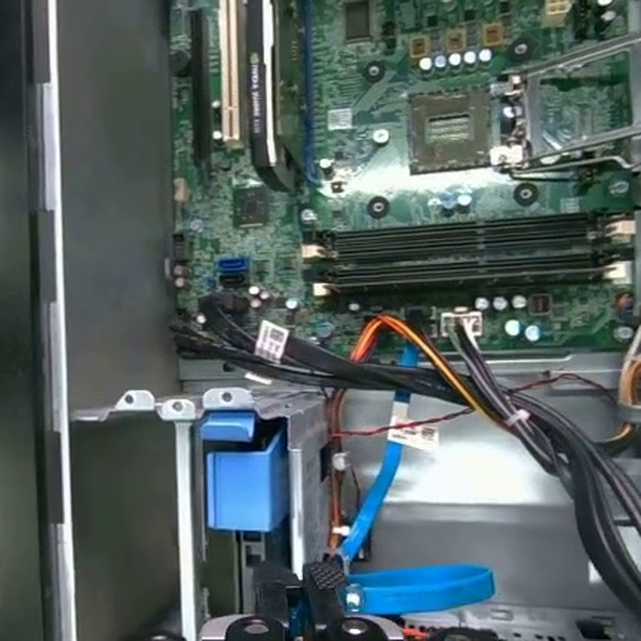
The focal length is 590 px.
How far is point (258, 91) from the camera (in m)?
0.267
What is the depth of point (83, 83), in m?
0.228
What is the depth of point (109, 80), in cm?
25.7
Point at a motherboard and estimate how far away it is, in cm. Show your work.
Position in the image: (417, 162)
Endpoints: (174, 177), (634, 177)
Span in pixels = 634 - 174 = 460 px
Actual span ≈ 24.4 cm
Distance = focal length * actual span / span in pixels = 590 * 24.4 / 460 = 31.3 cm
